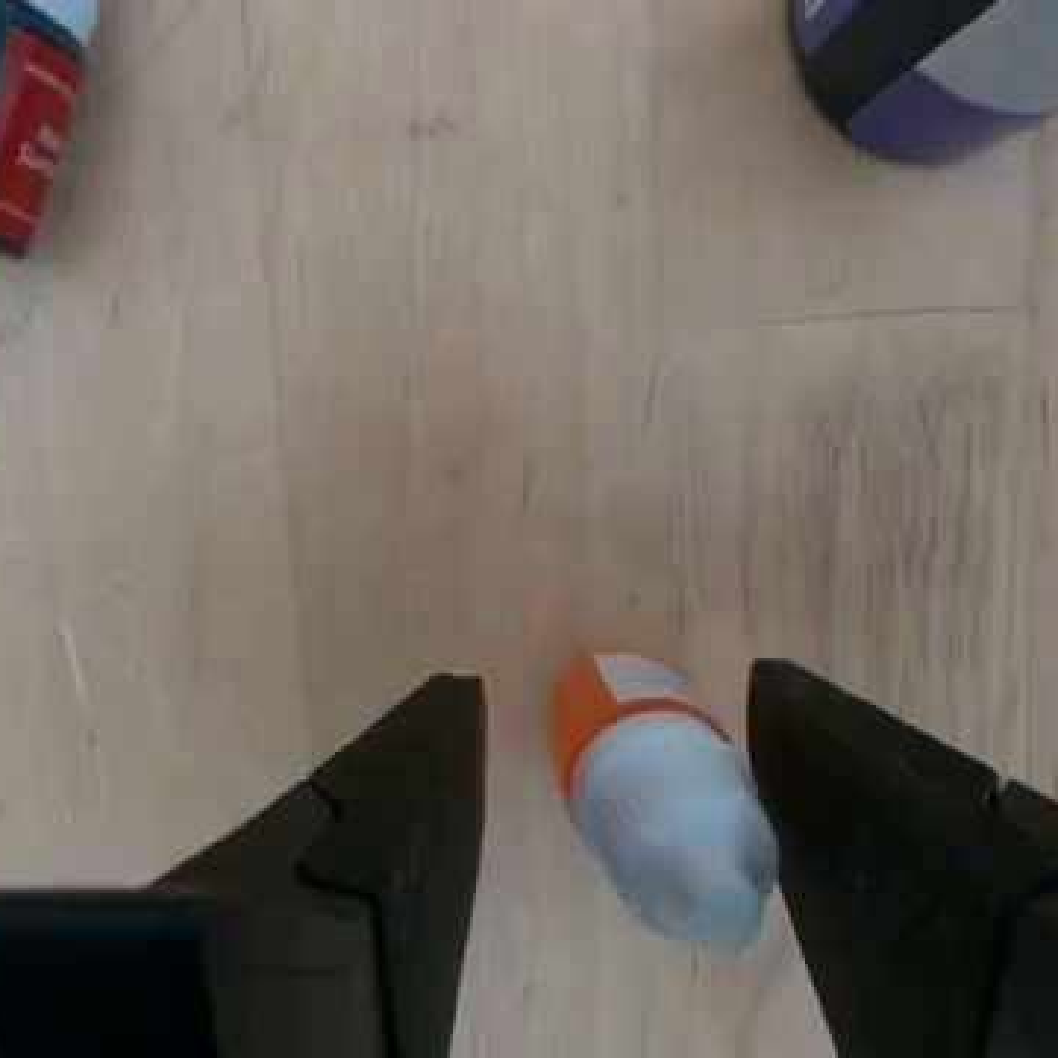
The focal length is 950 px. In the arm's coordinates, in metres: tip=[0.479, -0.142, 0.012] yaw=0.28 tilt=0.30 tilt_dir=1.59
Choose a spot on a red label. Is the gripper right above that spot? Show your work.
Red label: at (24, 142)
Spot straight below the gripper: (622, 695)
Error right in the picture: about -0.062 m
Error up in the picture: about 0.057 m
Picture right, in the arm's axes = (cos(yaw), sin(yaw)) = (cos(0.28), sin(0.28)) = (0.961, 0.276)
Picture up, in the arm's axes = (-sin(yaw), cos(yaw)) = (-0.276, 0.961)
Move = error right * picture right + error up * picture up = -0.062 * (0.961, 0.276) + 0.057 * (-0.276, 0.961) = (-0.075, 0.038) m
New position = tip + move = (0.479, -0.142) + (-0.075, 0.038) = (0.404, -0.104) m
Length of the move = sqrt((-0.075)^2 + 0.038^2) = 0.084 m
Lined up (within 0.02 m)? 0.084 >= 0.02, so no
